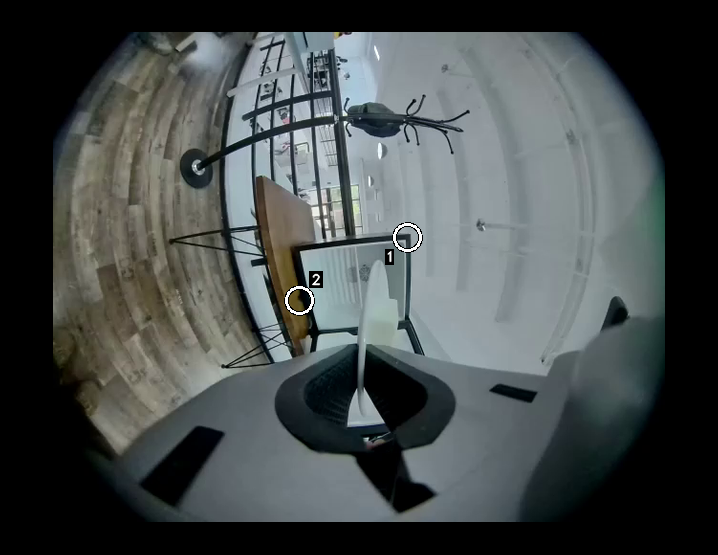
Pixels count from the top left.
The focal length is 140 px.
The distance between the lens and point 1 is 661 mm.
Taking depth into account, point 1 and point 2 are 618 mm apart.
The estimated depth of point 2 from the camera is 686 mm.
